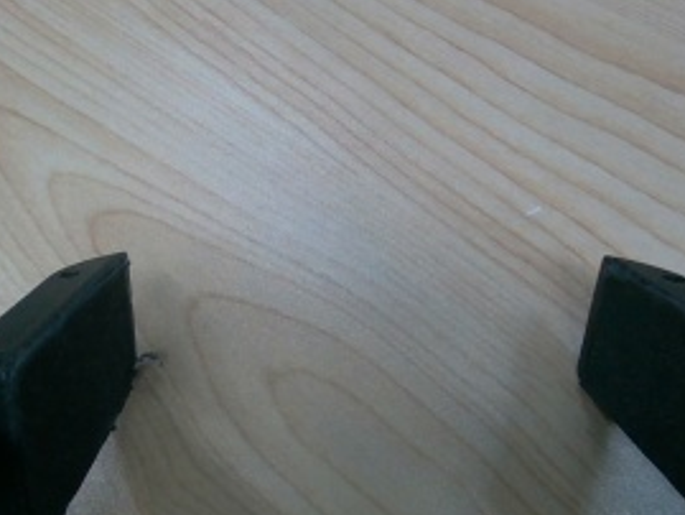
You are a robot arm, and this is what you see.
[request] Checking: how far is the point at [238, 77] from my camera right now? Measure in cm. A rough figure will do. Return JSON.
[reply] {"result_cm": 13}
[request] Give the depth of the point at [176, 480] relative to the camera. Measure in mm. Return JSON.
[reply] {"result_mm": 91}
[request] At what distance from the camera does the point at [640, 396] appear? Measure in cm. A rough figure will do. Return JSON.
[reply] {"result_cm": 8}
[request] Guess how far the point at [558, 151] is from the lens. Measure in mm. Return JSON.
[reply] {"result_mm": 128}
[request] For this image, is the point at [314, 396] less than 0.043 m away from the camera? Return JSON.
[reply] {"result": false}
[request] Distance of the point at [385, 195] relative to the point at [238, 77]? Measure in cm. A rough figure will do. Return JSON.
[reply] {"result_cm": 5}
